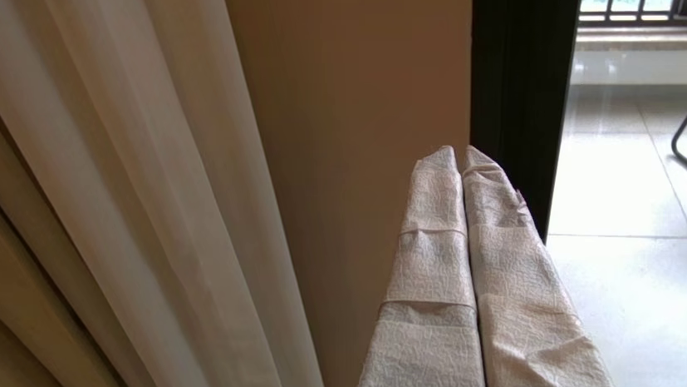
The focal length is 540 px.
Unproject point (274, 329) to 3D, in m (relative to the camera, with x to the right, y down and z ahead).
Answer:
(-0.068, 0.141, 0.566)

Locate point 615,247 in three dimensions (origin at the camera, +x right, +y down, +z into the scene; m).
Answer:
(0.815, 0.165, 1.524)

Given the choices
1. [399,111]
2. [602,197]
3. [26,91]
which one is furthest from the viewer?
[602,197]

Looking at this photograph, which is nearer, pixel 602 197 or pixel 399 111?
pixel 399 111

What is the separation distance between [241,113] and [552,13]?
353mm

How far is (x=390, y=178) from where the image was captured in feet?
1.86

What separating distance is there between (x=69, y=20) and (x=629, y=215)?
5.467 ft

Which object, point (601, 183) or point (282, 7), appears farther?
point (601, 183)

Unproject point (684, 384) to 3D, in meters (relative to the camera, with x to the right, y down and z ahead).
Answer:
(0.816, 0.458, 1.187)

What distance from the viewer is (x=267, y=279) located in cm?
52.8

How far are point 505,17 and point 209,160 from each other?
13.22 inches

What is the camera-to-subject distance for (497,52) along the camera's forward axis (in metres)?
0.58

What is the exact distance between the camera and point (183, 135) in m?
0.42

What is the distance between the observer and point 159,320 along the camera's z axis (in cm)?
50.4

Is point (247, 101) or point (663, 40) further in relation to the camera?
point (663, 40)

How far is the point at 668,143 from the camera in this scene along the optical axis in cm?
182.9

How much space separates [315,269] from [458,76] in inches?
12.24

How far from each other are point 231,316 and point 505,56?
40.2 centimetres

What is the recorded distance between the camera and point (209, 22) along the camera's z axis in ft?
1.30

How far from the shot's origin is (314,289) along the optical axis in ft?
2.30

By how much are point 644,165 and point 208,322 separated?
1.72 m

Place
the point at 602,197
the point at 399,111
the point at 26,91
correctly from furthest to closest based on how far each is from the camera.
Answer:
the point at 602,197
the point at 399,111
the point at 26,91

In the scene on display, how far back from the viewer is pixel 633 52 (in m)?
1.94
